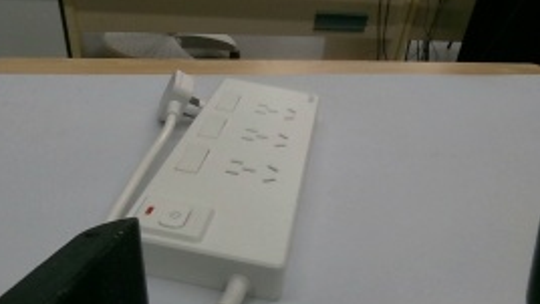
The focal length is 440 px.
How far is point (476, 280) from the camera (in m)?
0.261
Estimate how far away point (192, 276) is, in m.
0.224
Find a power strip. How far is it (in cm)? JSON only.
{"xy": [214, 208], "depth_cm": 24.1}
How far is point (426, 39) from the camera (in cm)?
167.3
